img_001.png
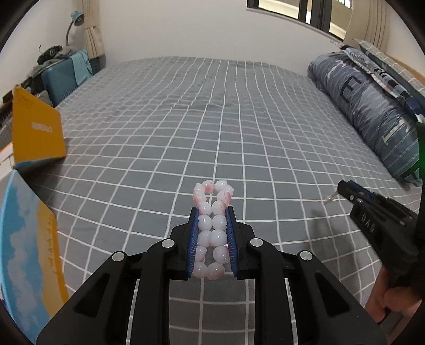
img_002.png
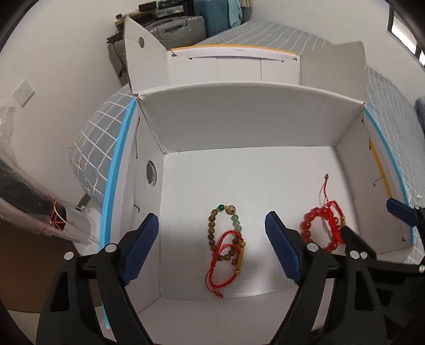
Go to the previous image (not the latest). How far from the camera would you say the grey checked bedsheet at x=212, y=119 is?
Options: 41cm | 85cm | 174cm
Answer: 41cm
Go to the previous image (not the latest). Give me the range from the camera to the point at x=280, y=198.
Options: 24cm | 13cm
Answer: 24cm
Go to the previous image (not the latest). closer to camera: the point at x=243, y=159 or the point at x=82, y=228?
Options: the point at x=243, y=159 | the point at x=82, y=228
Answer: the point at x=82, y=228
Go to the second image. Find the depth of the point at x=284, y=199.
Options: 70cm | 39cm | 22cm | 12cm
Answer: 22cm
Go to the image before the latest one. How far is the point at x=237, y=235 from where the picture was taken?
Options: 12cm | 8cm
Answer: 8cm
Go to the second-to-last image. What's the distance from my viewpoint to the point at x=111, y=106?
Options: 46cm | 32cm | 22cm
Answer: 46cm
